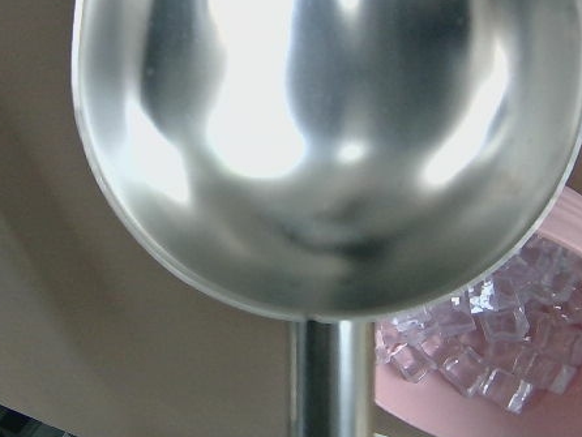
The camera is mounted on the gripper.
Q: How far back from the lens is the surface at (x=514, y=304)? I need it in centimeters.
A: 36.5 centimeters
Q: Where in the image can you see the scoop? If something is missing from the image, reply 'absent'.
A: (x=329, y=81)
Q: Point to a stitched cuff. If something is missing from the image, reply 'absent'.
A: absent
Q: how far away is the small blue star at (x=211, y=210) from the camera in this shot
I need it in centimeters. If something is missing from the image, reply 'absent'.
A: absent
